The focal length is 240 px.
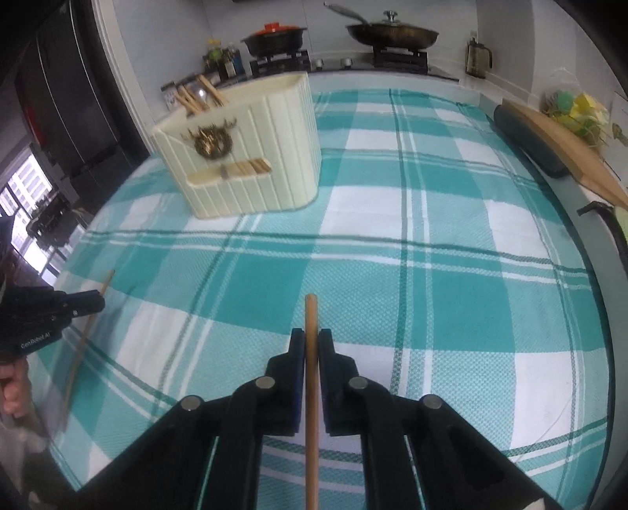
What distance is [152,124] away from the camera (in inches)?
23.40

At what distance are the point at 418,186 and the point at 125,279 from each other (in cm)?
36.3

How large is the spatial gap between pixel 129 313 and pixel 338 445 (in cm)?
23.3

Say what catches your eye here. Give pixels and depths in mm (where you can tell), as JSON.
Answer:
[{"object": "wooden board", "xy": [565, 149]}, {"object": "table", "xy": [431, 235], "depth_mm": 198}, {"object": "red-lidded pot", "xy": [274, 37]}, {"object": "pan", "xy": [393, 33]}]

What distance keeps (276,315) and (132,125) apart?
0.875 m

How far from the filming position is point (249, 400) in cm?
6.6

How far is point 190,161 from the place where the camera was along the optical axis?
19.6 centimetres

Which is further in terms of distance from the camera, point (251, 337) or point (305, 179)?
point (305, 179)

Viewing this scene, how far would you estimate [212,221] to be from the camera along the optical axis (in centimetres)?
25.9

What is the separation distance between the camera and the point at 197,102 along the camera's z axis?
22.4 centimetres

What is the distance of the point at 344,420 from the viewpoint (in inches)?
2.47

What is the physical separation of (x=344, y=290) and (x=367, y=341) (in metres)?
0.044

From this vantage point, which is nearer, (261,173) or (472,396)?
(472,396)

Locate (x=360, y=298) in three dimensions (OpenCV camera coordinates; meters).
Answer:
(0.038, 0.020, 0.177)

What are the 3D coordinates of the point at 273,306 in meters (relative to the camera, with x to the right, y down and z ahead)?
(-0.028, 0.027, 0.184)

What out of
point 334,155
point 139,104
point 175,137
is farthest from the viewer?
point 139,104

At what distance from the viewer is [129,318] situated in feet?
0.650

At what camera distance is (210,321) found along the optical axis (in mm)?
184
